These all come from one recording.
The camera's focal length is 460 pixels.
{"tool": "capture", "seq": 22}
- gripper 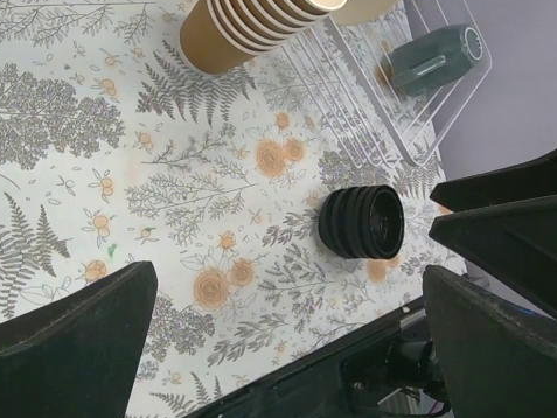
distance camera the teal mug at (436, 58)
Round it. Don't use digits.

Sixty-four centimetres

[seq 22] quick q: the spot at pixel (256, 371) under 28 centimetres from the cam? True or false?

False

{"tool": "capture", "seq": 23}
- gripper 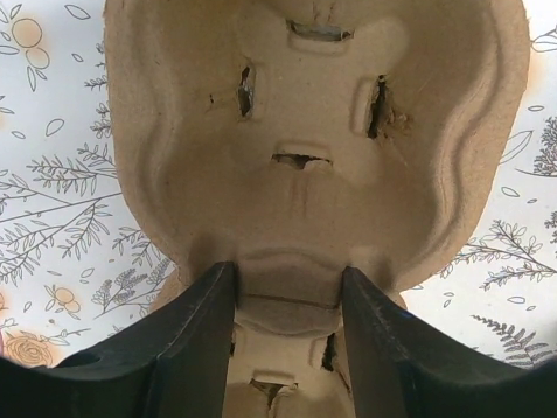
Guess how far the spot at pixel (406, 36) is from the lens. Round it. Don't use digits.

Fourteen centimetres

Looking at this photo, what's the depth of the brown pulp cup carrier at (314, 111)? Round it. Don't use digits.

Sixteen centimetres

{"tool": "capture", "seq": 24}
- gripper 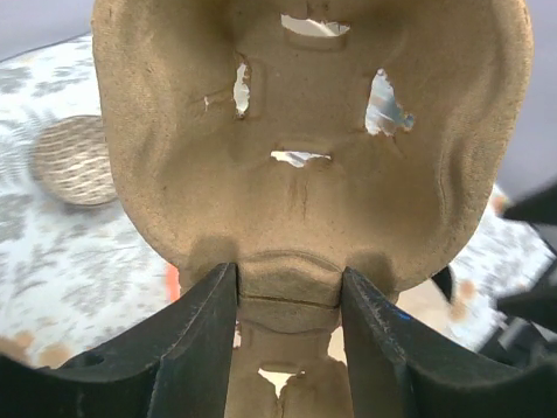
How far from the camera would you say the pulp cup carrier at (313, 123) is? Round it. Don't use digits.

Sixteen centimetres

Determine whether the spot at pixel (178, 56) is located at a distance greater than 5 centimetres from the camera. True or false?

True

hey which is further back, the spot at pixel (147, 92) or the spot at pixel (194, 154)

The spot at pixel (194, 154)

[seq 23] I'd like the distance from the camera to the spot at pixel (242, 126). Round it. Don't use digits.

Sixteen centimetres

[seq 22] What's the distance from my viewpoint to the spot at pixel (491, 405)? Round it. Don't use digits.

Ten centimetres

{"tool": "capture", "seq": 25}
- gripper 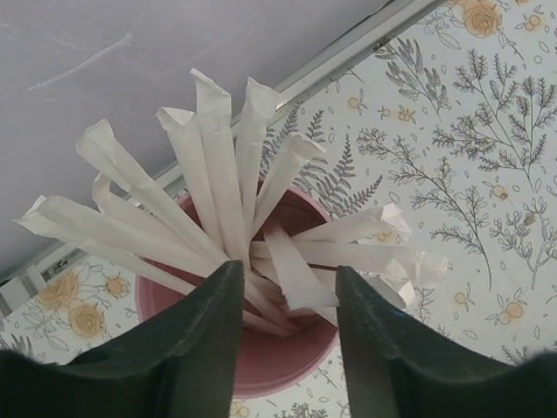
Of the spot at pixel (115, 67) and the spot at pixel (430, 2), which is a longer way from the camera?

The spot at pixel (430, 2)

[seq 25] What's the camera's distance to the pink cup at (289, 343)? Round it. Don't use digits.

Twenty-five centimetres

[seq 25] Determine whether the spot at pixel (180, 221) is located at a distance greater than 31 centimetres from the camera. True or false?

False

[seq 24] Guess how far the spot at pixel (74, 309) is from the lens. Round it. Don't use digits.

Fifty-three centimetres

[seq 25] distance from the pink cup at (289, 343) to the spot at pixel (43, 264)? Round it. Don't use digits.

Twenty-six centimetres

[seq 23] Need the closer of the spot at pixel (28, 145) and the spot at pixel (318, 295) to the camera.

The spot at pixel (318, 295)

